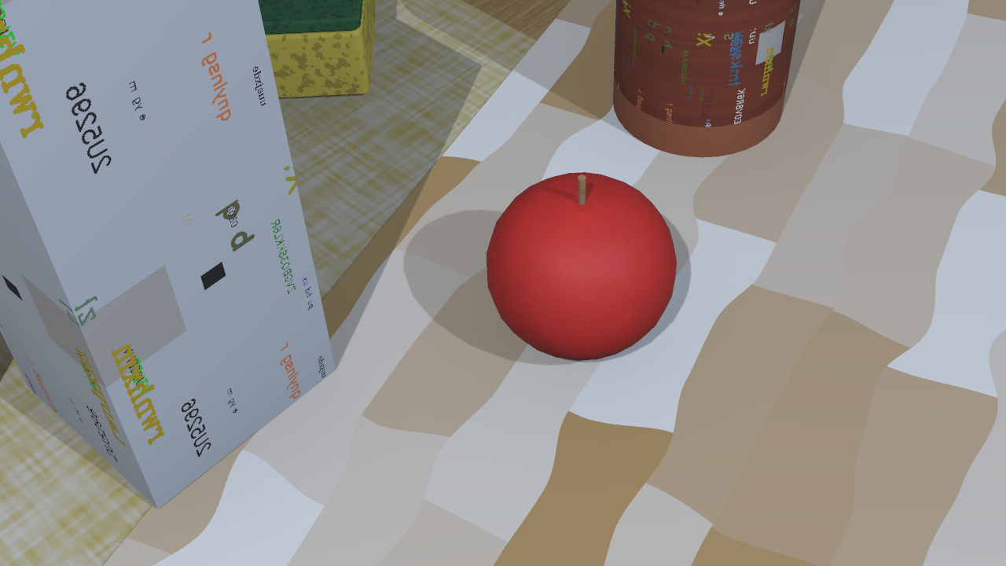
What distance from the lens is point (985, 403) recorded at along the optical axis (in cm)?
39.5

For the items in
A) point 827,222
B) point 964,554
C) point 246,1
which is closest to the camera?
point 246,1

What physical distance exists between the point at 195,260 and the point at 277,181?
0.031 metres

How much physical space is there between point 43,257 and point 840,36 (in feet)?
1.157

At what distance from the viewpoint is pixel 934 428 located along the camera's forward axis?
1.278 ft

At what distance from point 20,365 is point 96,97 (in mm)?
148

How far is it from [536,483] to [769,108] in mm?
182

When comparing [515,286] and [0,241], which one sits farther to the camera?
[515,286]

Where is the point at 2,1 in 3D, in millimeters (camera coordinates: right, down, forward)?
(-102, -58, 257)

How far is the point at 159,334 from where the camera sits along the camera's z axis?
341 millimetres

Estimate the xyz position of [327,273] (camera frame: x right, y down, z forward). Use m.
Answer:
(-0.062, -0.003, 0.446)

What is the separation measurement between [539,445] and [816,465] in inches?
3.33

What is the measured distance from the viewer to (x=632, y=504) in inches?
14.75

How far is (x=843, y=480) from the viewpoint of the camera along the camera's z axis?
0.378 meters

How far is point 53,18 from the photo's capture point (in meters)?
0.268

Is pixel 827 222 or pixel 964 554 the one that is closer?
pixel 964 554

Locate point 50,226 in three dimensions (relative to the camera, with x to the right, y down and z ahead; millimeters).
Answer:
(-106, -13, 295)

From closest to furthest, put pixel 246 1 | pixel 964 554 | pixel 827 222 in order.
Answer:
pixel 246 1
pixel 964 554
pixel 827 222

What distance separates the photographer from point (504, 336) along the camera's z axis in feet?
1.383

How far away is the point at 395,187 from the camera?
476 millimetres

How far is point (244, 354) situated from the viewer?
0.373 metres

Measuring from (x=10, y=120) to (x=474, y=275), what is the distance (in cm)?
19.8
